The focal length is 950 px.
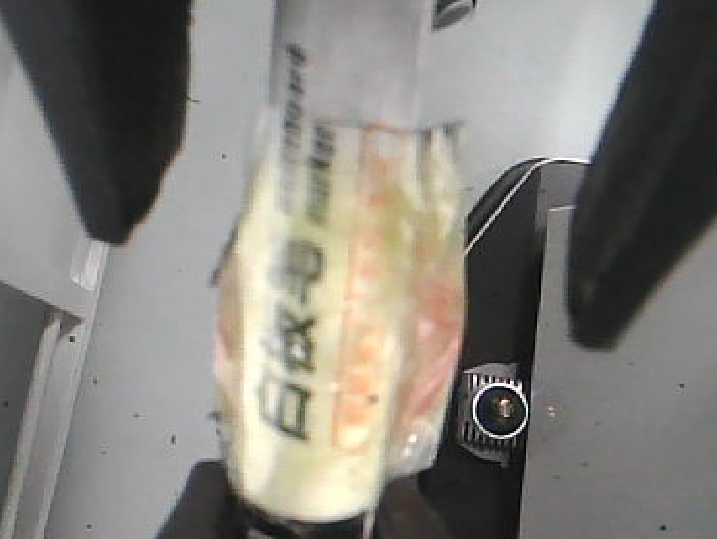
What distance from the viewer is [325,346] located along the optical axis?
95 millimetres

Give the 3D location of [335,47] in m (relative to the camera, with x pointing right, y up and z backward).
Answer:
(-0.002, 0.021, -0.089)

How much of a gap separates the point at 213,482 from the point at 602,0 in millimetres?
1090

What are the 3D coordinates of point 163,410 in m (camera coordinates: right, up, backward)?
(-0.208, -0.150, -1.006)

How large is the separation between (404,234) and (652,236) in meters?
0.026

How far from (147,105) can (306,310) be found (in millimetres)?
25

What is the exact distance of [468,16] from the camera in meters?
1.092

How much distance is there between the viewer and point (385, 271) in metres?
0.096

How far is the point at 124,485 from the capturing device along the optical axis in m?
0.990

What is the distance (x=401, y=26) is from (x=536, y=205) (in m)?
0.861

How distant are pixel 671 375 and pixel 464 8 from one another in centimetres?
55.5

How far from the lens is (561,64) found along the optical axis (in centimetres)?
108.9

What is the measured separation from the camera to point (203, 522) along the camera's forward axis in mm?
95

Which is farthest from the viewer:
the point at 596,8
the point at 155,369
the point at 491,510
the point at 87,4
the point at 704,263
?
the point at 596,8

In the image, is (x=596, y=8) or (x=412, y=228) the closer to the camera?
(x=412, y=228)

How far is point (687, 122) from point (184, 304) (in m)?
0.981

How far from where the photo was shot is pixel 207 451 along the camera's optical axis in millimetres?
1002

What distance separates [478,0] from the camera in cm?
109.6

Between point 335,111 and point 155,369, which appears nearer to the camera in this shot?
point 335,111

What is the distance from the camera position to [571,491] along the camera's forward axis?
0.758 metres

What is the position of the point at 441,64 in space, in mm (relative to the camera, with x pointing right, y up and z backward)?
(93, 231, -1083)

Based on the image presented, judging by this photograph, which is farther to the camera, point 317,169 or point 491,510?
point 491,510

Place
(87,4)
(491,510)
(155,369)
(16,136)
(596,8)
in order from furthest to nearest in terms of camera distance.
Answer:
(596,8) → (155,369) → (491,510) → (16,136) → (87,4)
